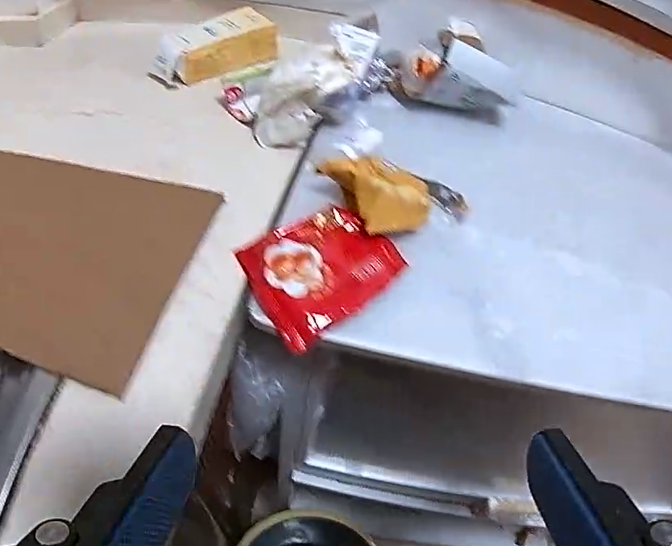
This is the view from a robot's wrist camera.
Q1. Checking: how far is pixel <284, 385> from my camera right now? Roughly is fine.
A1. 16 in

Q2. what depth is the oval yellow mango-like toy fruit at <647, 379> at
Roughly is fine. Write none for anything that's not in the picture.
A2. none

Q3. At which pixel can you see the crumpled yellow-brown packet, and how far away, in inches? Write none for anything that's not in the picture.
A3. <384, 194>, 14 in

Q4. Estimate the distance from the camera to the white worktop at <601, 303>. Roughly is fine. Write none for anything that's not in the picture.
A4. 14 in

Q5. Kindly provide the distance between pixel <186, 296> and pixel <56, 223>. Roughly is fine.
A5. 5 in

